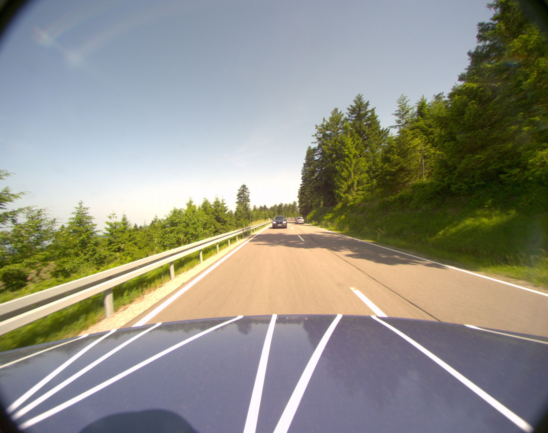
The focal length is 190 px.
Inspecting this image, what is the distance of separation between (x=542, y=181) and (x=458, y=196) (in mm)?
3269

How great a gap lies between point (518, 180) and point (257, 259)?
1162 cm

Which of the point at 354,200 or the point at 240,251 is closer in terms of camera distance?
the point at 240,251

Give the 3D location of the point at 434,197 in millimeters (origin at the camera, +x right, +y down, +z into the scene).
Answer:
(9995, -1351, 12085)

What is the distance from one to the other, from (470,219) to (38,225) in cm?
1926

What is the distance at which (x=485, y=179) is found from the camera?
30.5 feet

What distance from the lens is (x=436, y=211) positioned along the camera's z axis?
461 inches

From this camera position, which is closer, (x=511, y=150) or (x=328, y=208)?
(x=511, y=150)

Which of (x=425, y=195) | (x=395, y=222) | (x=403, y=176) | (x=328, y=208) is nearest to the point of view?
(x=425, y=195)

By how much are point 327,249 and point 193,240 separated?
23848 mm

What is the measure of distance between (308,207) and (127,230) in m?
54.9

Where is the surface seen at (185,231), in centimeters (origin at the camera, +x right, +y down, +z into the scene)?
(-1201, 172, 2587)

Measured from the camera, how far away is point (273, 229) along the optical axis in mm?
24462

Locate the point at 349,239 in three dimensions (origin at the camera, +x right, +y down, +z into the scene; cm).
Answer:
(523, 148, 1353)

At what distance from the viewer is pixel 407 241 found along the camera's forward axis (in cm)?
1143

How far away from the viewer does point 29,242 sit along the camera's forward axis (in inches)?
339

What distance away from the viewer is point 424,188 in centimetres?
1475

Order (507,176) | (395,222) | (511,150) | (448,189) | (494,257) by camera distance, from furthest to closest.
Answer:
(395,222)
(448,189)
(507,176)
(511,150)
(494,257)

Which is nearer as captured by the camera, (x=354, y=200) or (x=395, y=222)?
(x=395, y=222)

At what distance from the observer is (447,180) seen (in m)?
10.2

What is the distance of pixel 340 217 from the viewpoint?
28.2 m

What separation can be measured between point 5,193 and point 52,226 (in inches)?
83.9

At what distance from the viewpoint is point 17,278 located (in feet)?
26.0
